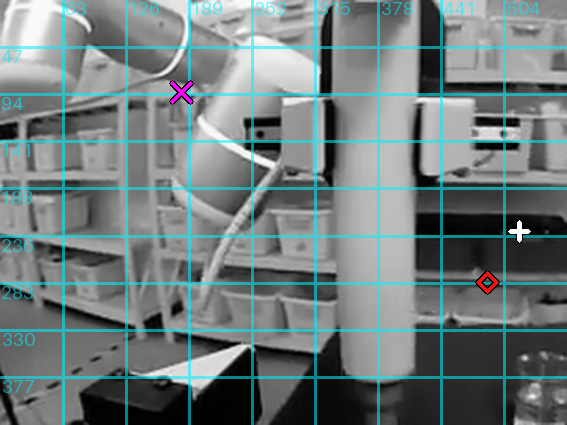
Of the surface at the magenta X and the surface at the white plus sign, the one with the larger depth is the surface at the magenta X.
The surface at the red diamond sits 2.01 m from the camera.
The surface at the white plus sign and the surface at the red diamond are 0.30 m apart.
